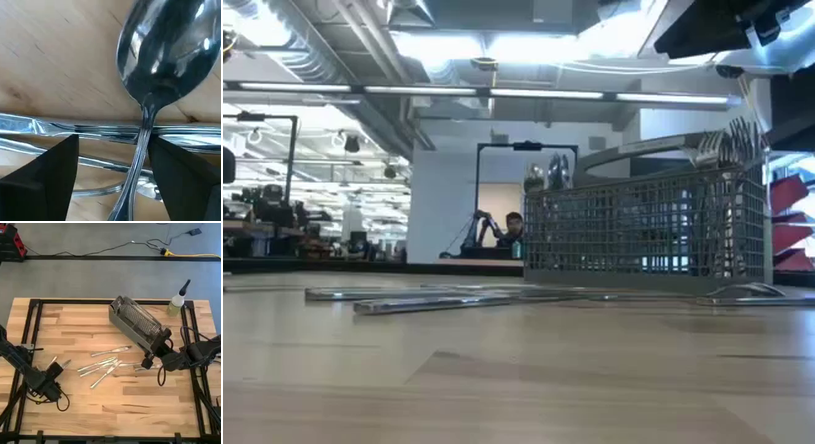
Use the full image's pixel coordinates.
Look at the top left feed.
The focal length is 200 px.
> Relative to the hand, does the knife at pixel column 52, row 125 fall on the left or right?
Left
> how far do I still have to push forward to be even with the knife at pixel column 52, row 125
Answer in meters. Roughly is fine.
0.01 m
